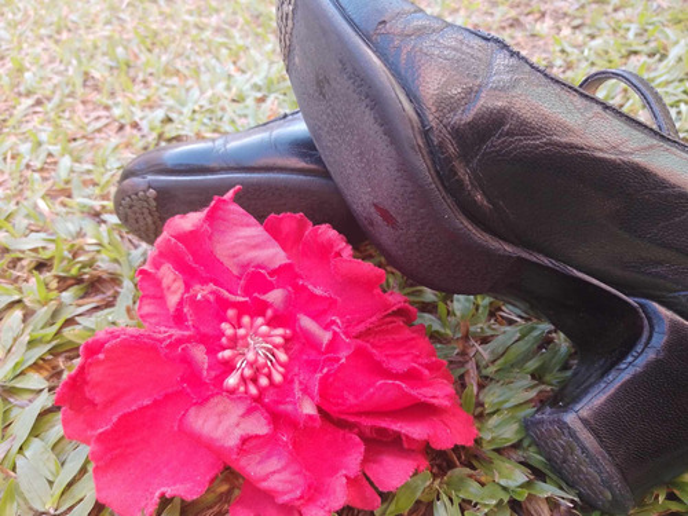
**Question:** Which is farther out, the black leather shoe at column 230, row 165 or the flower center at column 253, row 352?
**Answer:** It would be the black leather shoe.

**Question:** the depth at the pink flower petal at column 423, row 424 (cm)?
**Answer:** Around 31.1 cm.

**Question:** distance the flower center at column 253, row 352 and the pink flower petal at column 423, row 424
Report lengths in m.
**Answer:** Best guess: 0.065 m.

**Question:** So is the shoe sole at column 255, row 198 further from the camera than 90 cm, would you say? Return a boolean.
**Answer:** False

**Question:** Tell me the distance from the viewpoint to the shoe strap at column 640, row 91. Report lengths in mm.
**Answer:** I'd say 361 mm.

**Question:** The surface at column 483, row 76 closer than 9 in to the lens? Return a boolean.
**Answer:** False

